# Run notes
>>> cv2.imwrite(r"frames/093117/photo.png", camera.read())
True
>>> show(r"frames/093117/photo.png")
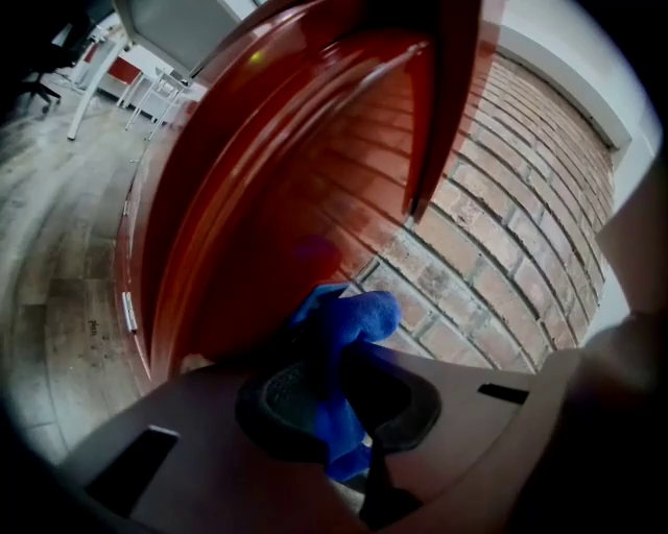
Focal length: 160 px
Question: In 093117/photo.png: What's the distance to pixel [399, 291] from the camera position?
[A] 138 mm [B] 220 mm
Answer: B

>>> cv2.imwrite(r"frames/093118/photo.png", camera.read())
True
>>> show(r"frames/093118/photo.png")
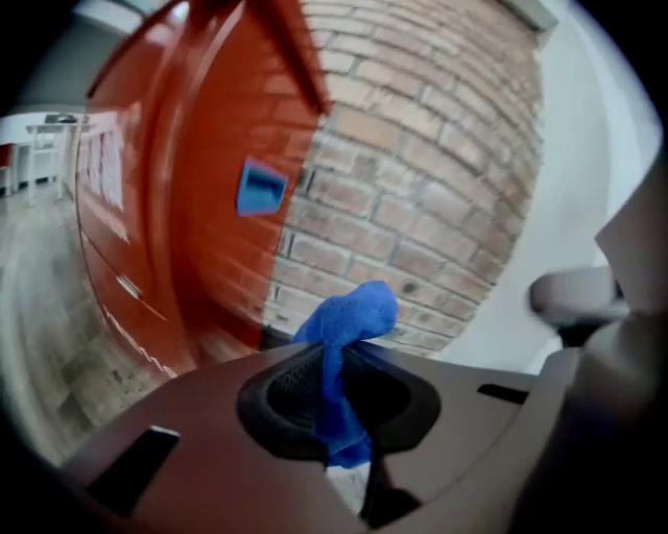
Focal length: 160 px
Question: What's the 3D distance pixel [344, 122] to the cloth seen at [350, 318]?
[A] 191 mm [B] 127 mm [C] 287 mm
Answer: C

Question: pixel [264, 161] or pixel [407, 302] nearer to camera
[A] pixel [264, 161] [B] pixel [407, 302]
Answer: A

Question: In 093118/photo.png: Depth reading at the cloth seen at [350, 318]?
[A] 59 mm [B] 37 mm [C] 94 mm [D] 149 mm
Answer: C

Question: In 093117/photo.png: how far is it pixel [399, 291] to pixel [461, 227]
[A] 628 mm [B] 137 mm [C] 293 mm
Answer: B

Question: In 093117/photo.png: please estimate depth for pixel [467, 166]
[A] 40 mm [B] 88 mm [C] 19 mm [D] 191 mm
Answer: D

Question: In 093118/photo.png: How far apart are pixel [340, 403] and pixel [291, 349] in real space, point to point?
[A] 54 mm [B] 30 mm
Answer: A

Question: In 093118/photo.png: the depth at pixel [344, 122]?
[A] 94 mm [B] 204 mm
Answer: B

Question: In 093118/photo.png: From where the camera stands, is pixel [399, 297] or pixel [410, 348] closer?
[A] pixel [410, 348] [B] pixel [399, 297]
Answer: B

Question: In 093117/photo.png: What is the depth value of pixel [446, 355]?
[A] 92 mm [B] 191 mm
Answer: B

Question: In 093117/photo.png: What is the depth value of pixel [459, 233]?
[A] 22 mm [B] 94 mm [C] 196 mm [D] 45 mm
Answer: C

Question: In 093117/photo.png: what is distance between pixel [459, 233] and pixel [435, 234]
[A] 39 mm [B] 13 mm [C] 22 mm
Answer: A

